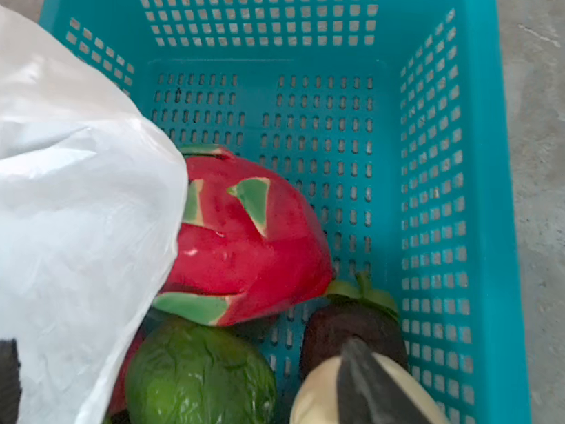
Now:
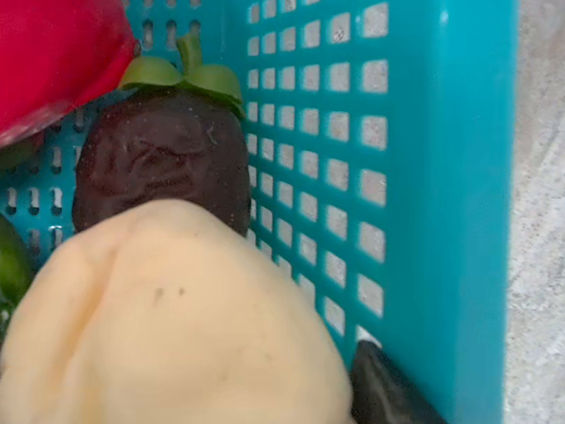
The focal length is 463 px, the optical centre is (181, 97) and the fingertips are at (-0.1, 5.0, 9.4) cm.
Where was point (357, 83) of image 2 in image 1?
[456, 309]
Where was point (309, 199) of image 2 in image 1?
[439, 378]
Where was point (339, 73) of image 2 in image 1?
[448, 303]
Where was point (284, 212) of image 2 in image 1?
[427, 386]
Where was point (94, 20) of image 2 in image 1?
[316, 257]
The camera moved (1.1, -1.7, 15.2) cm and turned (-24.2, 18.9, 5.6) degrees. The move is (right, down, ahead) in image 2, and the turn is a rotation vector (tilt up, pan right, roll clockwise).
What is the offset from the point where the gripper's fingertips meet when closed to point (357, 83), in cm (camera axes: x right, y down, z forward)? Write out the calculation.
Same point in image 1: (456, 309)
Lens distortion: small
Without the rotation = (456, 309) rotated by (24.2, -18.9, -5.6) degrees = (271, 72)
Parallax in x = 271 - 357 = -86 px
Pixels from centre = 271 - 181 = 90 px
Depth = (focal length * move right - pixels from centre * move ahead) / parallax = (463 * 1.1 - 90 * 15.2) / (-86) = (509.3 - 1368) / (-86) = -858.7 / (-86) = 10.0 cm
Right of the camera = (x - centre x) * depth / focal length = (357 - 181) * 10.0 / 463 = 3.8 cm
Down from the camera = (y - centre y) * depth / focal length = (83 - 97) * 10.0 / 463 = -0.3 cm
From the fingertips = (right, down, depth) - fingertips = (3.8, -0.3, 10.0) - (-0.1, 5.0, 9.4) = (3.9, -5.3, 0.6) cm
Between the fingers? no
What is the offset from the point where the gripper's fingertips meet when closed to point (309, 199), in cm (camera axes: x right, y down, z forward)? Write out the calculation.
Same point in image 1: (439, 378)
Lens distortion: small, but non-square pixels can throw off triangulation
Depth by eye ~ 12.2 cm
Right of the camera ~ 3.4 cm
Down from the camera ~ 2.5 cm
From the fingertips = (right, down, depth) - fingertips = (3.4, 2.5, 12.2) - (-0.1, 5.0, 9.4) = (3.5, -2.5, 2.8) cm
Between the fingers? no
